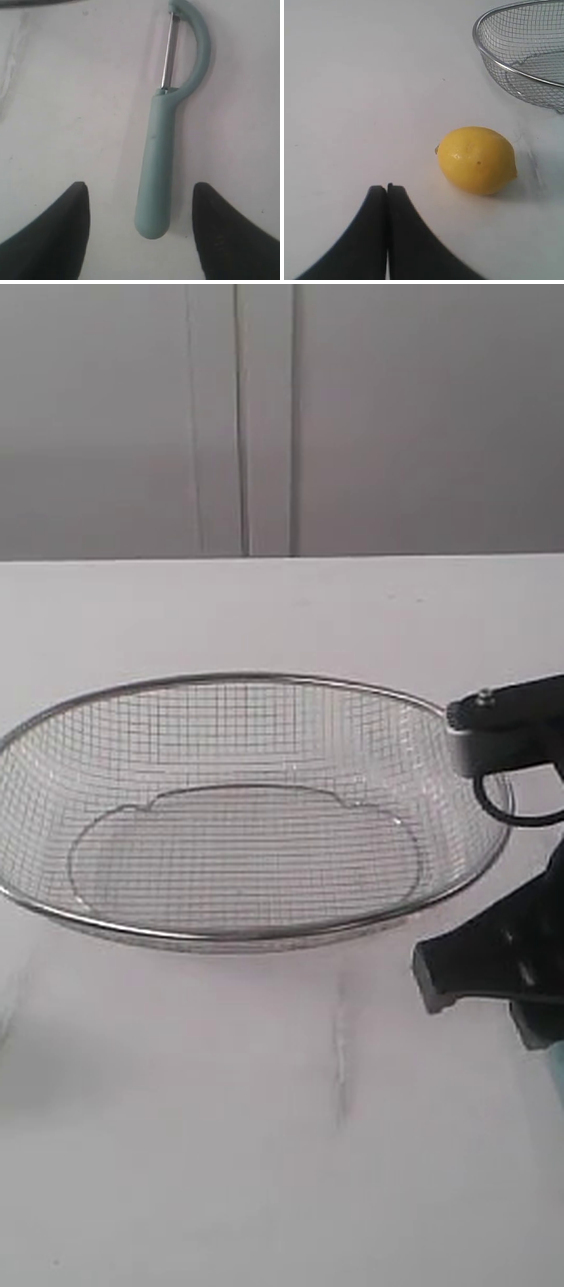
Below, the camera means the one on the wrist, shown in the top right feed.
> Estimate the lemon at [477, 160]'s real width, not how big it looks in the image.
The breadth of the lemon at [477, 160] is about 2.2 inches.
